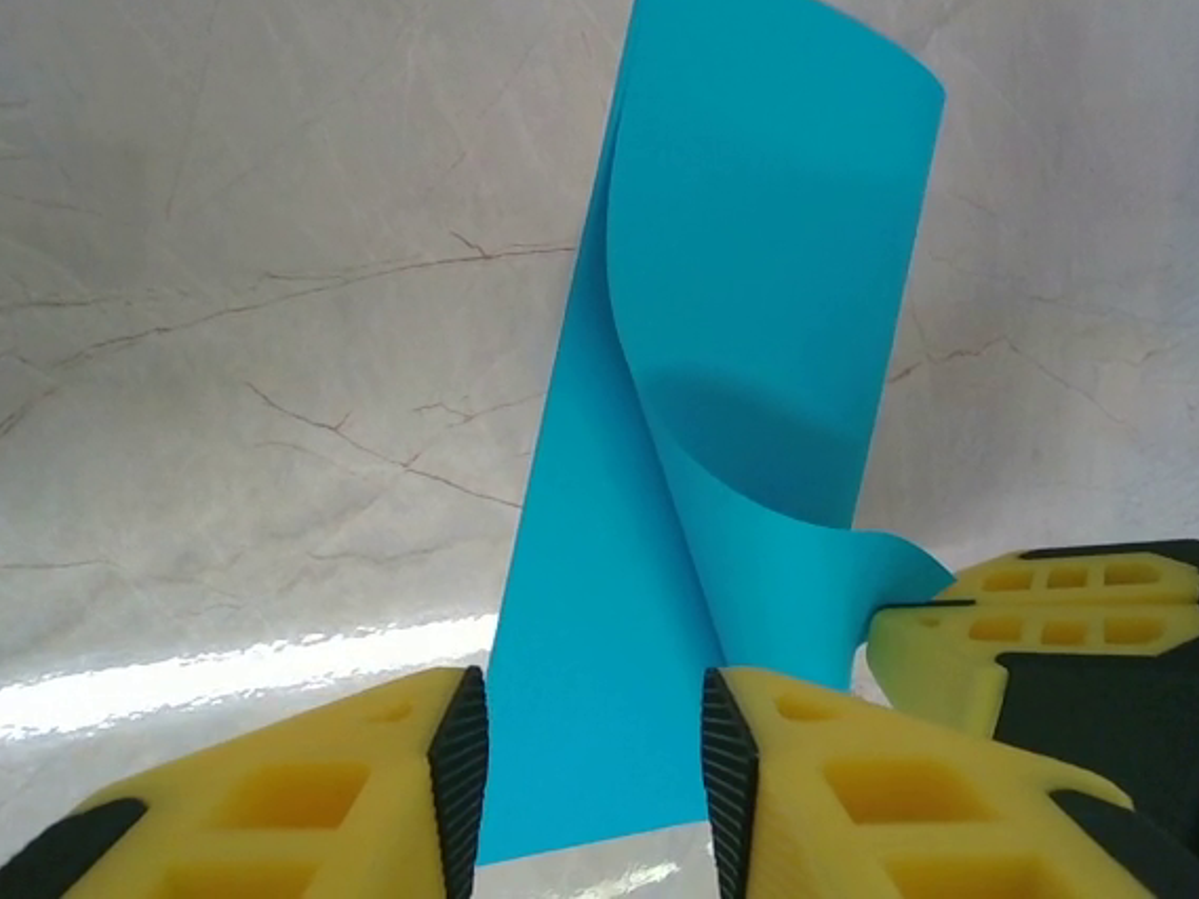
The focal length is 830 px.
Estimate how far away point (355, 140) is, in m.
0.131
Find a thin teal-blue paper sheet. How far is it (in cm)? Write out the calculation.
Pixel: (685, 546)
Endpoints: (676, 823), (849, 18)
Apparent size = √((849 - 676)² + (823 - 18)²) = 823 px
Actual size ≈ 19.4 cm
Distance from the camera = focal length · actual size / apparent size = 830 · 19.4 / 823 = 19.6 cm
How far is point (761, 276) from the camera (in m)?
0.184
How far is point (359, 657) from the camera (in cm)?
14.8
